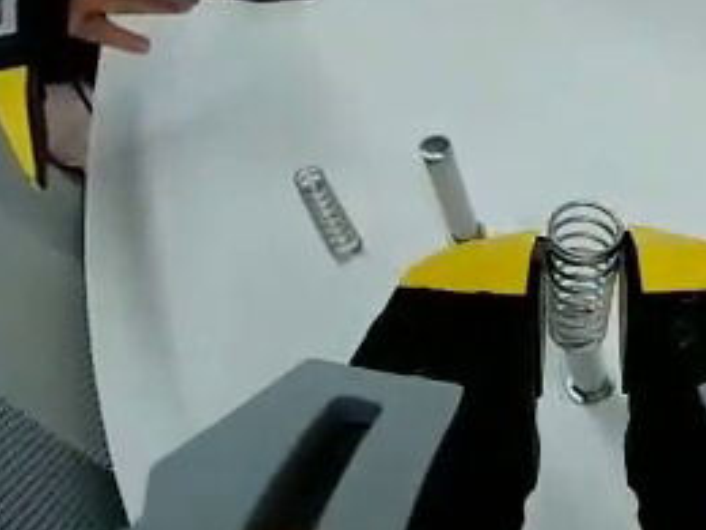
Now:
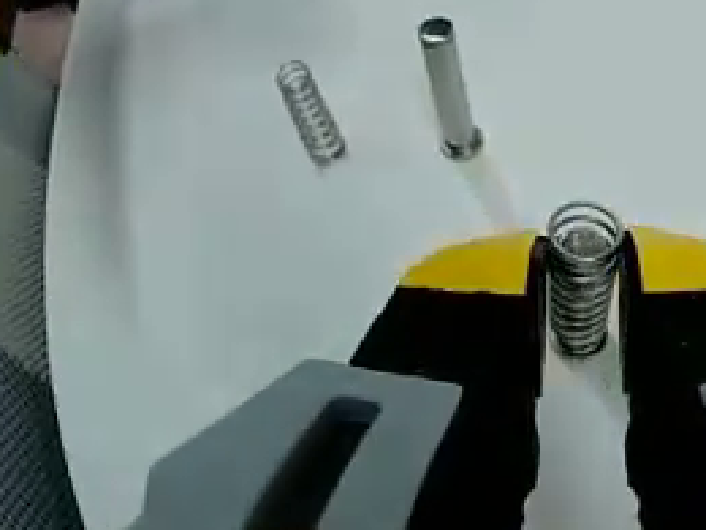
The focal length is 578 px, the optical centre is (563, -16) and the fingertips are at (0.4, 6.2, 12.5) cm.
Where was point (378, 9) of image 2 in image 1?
[382, 110]
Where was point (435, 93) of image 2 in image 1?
[440, 199]
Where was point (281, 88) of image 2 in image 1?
[299, 190]
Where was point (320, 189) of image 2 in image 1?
[342, 281]
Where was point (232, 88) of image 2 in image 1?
[252, 191]
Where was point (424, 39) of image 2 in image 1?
[426, 156]
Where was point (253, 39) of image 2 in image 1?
[267, 144]
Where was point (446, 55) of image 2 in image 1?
[447, 169]
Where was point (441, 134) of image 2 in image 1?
[448, 230]
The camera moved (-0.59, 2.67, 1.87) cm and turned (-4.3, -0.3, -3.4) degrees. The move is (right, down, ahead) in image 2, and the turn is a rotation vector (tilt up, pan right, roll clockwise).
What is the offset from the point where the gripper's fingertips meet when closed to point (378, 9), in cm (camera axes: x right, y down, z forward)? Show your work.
Match in image 1: (382, 110)
Lens distortion: too large to triangulate
Depth by eye: about 28.2 cm
Right of the camera: about -9.4 cm
Down from the camera: about 1.3 cm
From the fingertips = (right, down, depth) - fingertips = (-9.4, 1.3, 28.2) - (0.4, 6.2, 12.5) = (-9.8, -4.9, 15.7) cm
Would closing now pinch that exact spot? no
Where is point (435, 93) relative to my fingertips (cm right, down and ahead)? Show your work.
Match in image 1: (440, 199)
Lens distortion: too large to triangulate
Depth by eye: about 19.0 cm
Right of the camera = (x - centre x) * depth / focal length = (435 - 563) * 19.0 / 578 = -4.2 cm
Down from the camera = (y - centre y) * depth / focal length = (93 - (-16)) * 19.0 / 578 = 3.6 cm
From the fingertips = (right, down, depth) - fingertips = (-4.2, 3.6, 19.0) - (0.4, 6.2, 12.5) = (-4.6, -2.6, 6.5) cm
Would closing now pinch that exact spot? no
